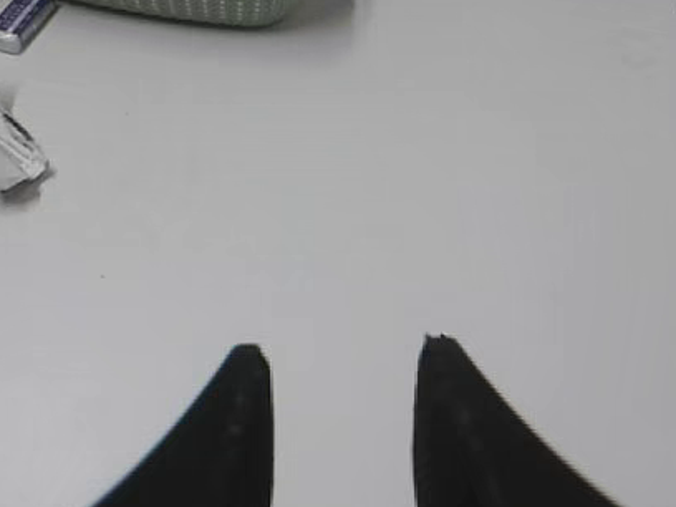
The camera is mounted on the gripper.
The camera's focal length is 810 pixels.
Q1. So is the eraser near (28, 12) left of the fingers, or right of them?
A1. left

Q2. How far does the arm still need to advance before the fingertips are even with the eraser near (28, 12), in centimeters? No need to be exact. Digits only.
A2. 41

